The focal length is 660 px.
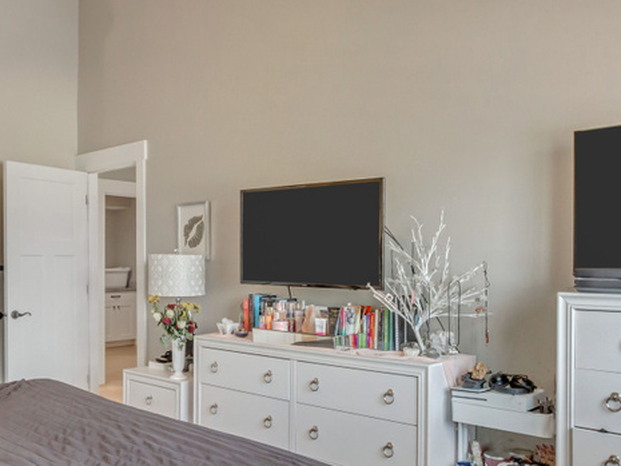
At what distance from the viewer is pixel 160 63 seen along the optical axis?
4355 millimetres

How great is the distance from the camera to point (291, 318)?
3.46m

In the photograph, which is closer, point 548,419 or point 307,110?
point 548,419

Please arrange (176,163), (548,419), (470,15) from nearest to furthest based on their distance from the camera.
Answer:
(548,419) < (470,15) < (176,163)

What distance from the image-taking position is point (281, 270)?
351cm

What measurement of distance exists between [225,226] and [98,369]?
1.64 m

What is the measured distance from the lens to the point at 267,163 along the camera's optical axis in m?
3.80

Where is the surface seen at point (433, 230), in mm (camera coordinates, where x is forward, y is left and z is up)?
(3181, -569, 9)

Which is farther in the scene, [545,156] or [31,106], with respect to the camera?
[31,106]

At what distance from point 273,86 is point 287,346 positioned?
1534mm

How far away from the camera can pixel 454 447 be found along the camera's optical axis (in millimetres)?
2787

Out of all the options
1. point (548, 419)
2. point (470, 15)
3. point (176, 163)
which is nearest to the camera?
point (548, 419)

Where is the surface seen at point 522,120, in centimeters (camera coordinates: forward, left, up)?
(294, -90, 48)

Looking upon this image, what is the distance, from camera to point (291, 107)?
12.2 ft

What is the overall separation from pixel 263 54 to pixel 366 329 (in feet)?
5.73

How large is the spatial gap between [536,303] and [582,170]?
616mm

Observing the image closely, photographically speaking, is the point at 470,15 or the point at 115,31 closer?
the point at 470,15

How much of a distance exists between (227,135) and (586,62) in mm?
2006

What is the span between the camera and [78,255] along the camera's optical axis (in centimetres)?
464

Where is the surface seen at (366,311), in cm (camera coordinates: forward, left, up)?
(313, -26, -37)

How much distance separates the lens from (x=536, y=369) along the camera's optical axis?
2848 millimetres

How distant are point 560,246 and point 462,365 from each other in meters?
0.64

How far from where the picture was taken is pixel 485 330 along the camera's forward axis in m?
3.00
